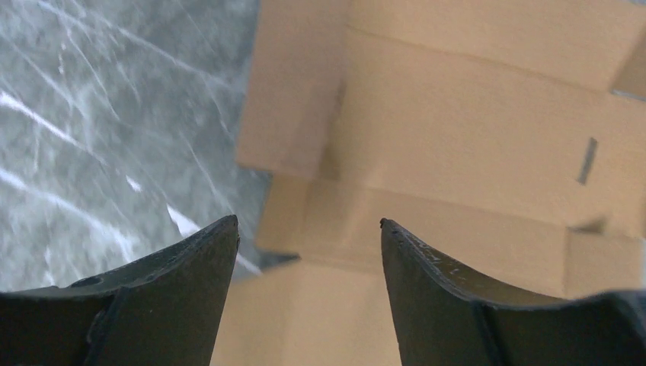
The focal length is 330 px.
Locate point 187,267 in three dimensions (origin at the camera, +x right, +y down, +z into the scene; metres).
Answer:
(-0.038, 0.023, 0.092)

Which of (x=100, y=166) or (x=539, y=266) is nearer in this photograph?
(x=100, y=166)

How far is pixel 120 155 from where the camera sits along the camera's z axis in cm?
19.5

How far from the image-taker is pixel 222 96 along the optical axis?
0.20 m

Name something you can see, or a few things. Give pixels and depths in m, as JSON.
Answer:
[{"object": "cardboard", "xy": [472, 137], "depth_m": 0.209}]

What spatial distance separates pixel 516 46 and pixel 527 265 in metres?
0.14

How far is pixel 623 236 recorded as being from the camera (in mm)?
226

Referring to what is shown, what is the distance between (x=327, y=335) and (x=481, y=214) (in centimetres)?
13.0

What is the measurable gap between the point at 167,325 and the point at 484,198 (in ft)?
0.65

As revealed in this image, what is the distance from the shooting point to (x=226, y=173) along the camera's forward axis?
0.660ft

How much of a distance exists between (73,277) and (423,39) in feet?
0.86

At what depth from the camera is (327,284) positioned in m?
0.21

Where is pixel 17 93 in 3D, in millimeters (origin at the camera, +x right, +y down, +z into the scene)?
(-175, -52, 187)

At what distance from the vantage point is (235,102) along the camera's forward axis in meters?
0.20

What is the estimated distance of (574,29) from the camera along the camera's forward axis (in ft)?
0.67

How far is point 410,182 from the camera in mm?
210

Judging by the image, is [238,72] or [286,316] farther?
[286,316]
